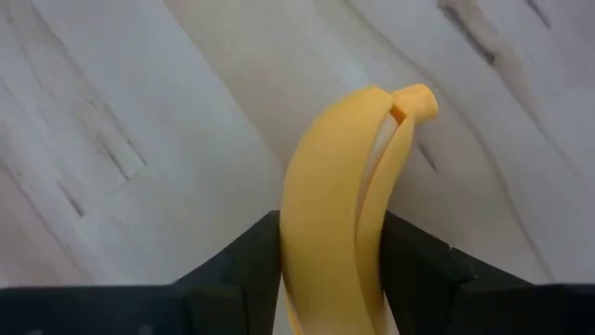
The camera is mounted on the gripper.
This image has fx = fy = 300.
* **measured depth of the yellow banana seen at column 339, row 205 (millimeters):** 78
